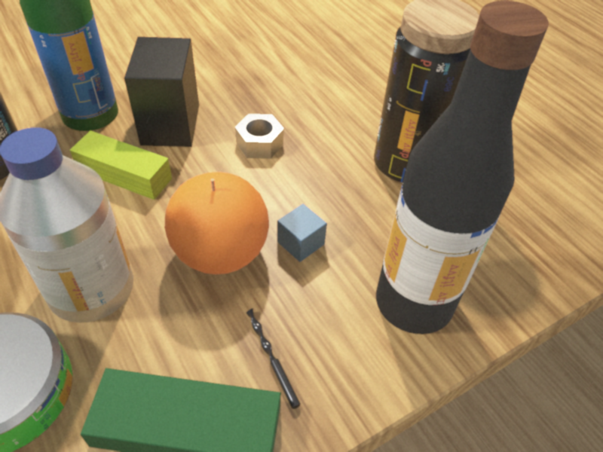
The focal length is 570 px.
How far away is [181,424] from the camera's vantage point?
33.9cm

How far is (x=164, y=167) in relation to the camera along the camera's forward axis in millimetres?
482

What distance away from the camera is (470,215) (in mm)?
310

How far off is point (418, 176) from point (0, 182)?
37.0 centimetres

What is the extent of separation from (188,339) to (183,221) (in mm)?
84

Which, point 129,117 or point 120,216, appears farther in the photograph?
point 129,117

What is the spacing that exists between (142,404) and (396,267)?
0.181 meters

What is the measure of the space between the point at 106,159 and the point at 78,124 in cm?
7.9

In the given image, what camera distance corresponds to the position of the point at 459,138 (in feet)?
0.950

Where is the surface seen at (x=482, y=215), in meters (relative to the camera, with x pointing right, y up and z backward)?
(0.100, 0.006, -0.313)

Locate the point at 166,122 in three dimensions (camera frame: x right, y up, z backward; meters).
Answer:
(-0.121, 0.092, -0.505)

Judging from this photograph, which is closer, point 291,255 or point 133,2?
point 291,255

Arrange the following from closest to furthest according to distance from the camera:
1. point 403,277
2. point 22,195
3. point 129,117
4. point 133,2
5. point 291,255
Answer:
point 22,195 < point 403,277 < point 291,255 < point 129,117 < point 133,2

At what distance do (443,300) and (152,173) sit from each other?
0.834ft

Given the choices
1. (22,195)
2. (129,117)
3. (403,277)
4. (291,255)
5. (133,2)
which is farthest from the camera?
(133,2)

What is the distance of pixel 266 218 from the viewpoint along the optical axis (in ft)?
1.365

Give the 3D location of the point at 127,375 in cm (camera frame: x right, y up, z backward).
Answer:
(-11.0, -9.4, -35.8)

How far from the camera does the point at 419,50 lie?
1.343ft

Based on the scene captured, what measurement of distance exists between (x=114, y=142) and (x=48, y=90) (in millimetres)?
140

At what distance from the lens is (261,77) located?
0.603 metres

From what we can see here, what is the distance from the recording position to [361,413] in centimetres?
37.1

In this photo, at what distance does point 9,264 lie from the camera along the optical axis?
1.431ft
